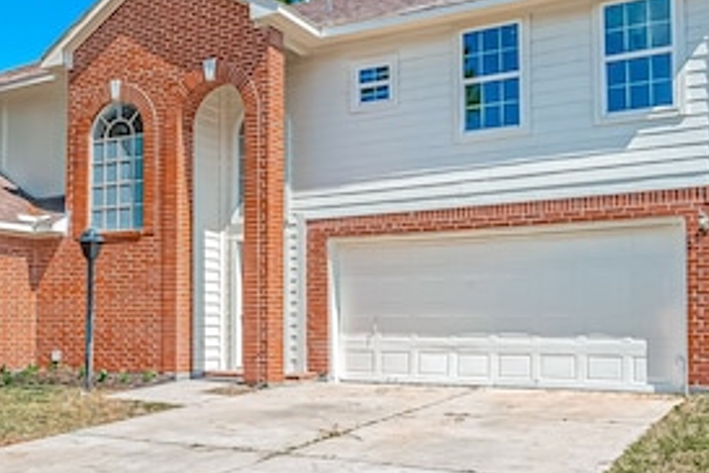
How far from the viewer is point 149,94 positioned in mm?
14245

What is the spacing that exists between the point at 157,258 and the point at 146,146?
185 cm

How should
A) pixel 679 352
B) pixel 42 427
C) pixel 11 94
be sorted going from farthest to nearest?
pixel 11 94, pixel 679 352, pixel 42 427

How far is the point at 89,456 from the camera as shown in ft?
25.3

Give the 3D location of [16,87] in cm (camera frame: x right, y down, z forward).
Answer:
(-635, -281, 1653)

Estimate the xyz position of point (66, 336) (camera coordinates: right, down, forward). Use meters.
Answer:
(-4.76, 1.63, 14.78)

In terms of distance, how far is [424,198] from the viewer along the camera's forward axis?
12938 mm

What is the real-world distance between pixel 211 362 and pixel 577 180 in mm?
6425

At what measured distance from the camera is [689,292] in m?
11.2

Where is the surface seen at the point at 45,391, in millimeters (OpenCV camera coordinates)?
(-4223, 2093, 12263)

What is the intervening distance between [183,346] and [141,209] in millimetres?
2363

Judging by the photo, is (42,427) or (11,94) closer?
(42,427)

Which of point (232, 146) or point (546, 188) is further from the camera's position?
point (232, 146)

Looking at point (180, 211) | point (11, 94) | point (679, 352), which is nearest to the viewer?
point (679, 352)

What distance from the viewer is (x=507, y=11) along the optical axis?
1236 centimetres

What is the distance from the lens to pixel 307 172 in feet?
45.6

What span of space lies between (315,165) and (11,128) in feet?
23.0

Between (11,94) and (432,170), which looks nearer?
(432,170)

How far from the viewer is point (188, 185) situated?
13955 millimetres

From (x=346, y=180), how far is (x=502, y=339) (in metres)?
3.29

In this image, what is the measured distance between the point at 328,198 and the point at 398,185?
1186mm

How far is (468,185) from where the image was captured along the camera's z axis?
12591 mm

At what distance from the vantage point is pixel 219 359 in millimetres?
14561
